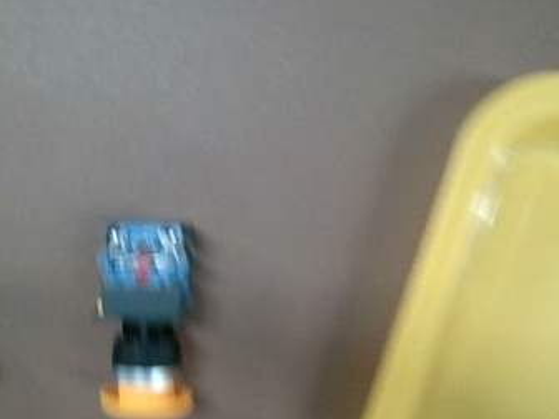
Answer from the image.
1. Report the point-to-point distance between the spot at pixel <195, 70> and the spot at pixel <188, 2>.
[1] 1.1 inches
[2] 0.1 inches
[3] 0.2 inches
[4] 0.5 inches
1
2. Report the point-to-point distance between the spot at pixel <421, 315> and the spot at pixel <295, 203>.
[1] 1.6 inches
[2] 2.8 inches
2
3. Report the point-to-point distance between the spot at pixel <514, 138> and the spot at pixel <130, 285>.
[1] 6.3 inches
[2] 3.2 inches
1
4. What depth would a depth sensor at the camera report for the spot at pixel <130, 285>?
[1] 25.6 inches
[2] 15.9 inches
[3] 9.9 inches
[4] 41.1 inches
3
